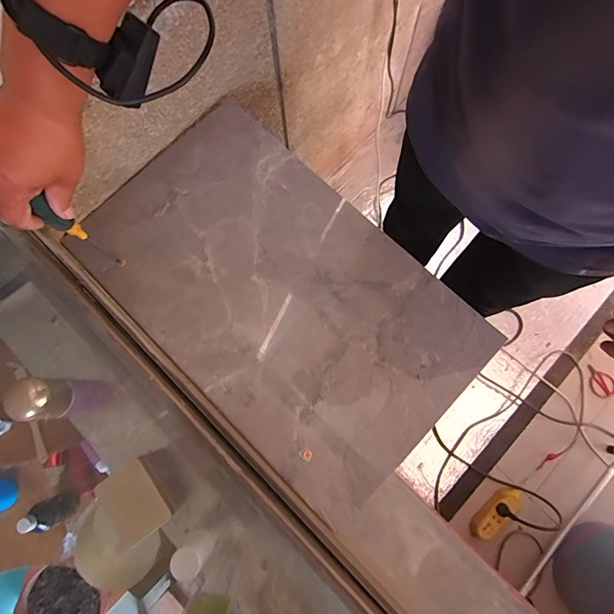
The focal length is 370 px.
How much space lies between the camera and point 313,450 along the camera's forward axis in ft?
1.698

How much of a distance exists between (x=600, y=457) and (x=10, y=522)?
152.3 centimetres

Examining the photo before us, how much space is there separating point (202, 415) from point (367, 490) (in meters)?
0.244

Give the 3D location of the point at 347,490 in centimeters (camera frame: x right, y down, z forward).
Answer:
(5.5, 24.9, 50.7)

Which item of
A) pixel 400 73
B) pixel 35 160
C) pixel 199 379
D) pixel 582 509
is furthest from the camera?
pixel 400 73

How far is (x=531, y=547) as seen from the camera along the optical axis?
1.012 metres

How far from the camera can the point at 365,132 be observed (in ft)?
3.970

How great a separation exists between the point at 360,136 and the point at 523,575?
133.3 cm

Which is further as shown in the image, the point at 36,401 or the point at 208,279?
the point at 208,279

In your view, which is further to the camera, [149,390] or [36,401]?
[149,390]

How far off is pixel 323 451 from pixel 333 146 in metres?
0.939

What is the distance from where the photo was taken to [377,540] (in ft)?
1.633

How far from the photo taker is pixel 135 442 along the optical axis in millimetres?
525

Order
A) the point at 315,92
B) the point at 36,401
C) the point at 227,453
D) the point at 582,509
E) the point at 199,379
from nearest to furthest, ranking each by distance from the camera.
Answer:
the point at 36,401 < the point at 227,453 < the point at 199,379 < the point at 315,92 < the point at 582,509

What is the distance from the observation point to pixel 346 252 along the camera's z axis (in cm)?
58.4

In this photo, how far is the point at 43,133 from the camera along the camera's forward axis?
1.029ft

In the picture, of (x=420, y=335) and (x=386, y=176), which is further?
(x=386, y=176)

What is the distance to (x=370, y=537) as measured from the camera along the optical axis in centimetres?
49.8

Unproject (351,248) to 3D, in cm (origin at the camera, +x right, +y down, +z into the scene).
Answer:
(6.9, -9.2, 58.6)

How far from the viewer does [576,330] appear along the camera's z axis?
1.186 meters

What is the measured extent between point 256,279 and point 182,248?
0.412 feet

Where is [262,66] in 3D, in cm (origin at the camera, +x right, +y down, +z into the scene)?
(-8.1, -43.6, 68.0)

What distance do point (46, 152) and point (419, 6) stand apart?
103.8 cm
